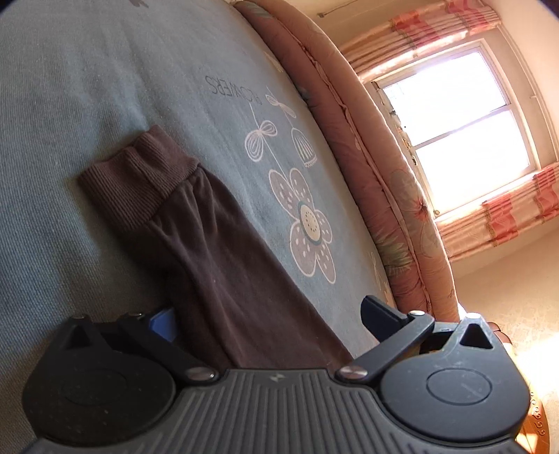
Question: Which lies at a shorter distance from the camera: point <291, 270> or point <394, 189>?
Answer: point <291, 270>

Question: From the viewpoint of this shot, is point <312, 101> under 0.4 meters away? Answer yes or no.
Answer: no

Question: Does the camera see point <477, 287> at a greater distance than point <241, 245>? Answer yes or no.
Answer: yes

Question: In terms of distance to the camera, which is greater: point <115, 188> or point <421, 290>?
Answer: point <421, 290>

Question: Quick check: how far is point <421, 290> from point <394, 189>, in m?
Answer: 0.360 meters

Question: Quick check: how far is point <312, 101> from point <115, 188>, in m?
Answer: 0.742 meters

